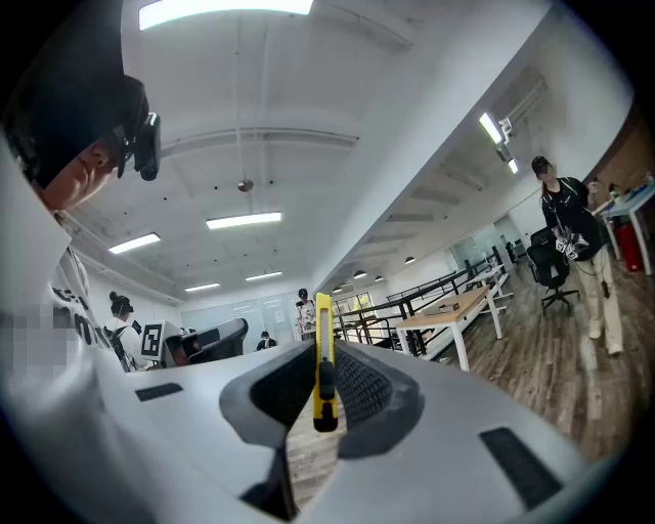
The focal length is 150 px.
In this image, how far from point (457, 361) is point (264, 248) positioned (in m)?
5.41

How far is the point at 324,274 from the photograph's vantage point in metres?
4.61

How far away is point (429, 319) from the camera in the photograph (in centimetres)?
134.8

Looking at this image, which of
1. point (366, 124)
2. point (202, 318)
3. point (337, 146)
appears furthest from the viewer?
point (202, 318)

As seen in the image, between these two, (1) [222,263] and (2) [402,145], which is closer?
(2) [402,145]

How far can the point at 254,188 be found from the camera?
2.65 meters

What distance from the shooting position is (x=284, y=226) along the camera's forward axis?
413.5 cm

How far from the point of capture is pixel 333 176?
2908 millimetres

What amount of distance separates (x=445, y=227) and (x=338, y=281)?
5.83 metres

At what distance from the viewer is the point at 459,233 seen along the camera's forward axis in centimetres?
530.8

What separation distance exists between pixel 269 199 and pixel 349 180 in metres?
1.70

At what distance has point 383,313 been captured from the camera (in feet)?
30.92

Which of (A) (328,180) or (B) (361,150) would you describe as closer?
(B) (361,150)

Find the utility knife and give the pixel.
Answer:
[324, 359]

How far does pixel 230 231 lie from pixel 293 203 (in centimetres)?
180.5

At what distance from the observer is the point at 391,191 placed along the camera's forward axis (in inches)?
68.53

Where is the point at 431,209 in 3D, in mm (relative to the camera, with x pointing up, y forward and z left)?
(2209, 5346, -4222)

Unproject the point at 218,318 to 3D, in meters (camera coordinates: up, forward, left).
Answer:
(-2.098, 5.027, 4.135)
